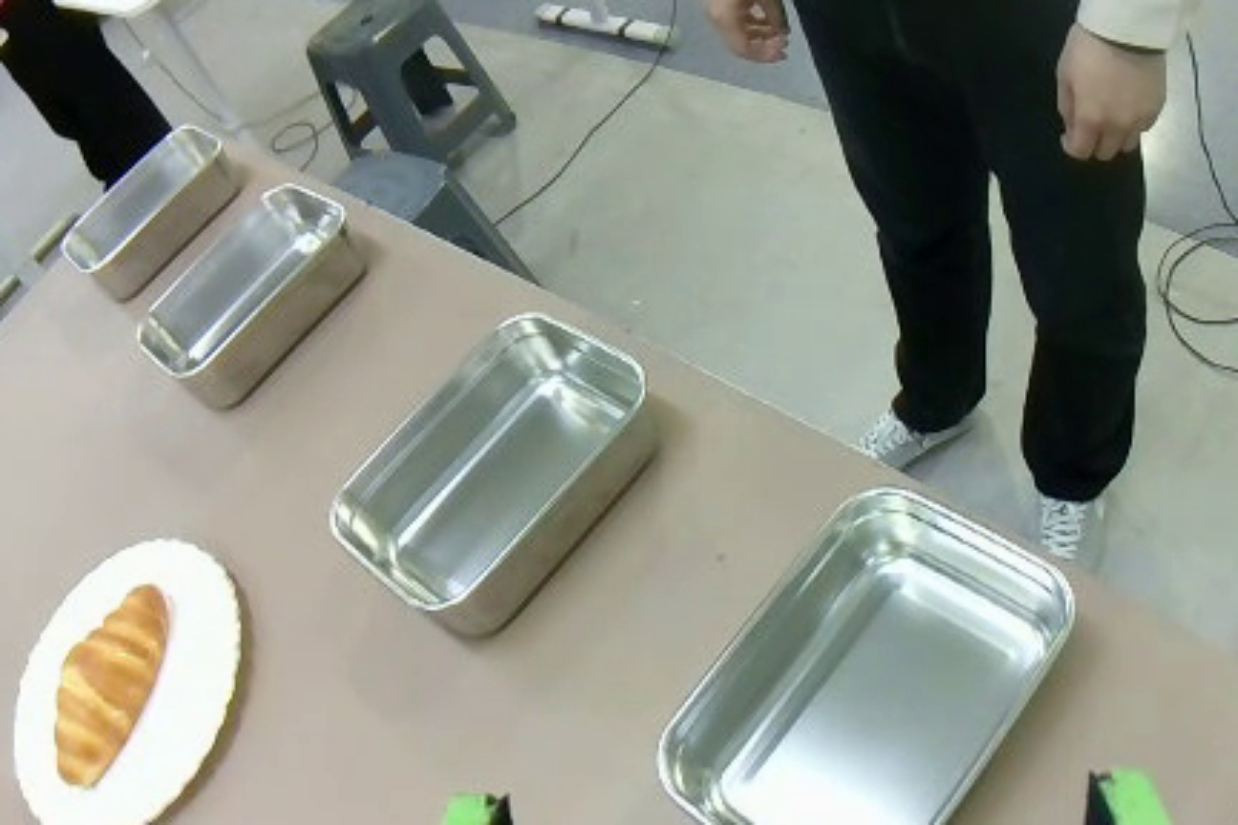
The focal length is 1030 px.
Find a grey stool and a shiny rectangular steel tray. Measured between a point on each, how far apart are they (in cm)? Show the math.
Grey stool: at (373, 47), depth ≈ 193.3 cm
Shiny rectangular steel tray: at (849, 717), depth ≈ 50.5 cm
Difference in the image plane ≈ 139.5 cm
Depth difference = 193.3 − 50.5 = 142.8 cm
Straight-line distance = √(difference in the image plane² + depth difference²) = √(139.5² + 142.8²) = 199.6 cm
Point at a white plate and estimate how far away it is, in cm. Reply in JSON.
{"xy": [187, 706], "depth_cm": 58.3}
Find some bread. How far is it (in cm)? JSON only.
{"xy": [110, 668], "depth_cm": 58.5}
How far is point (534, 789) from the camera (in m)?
0.520
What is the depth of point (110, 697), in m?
0.577
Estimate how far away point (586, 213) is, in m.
2.182
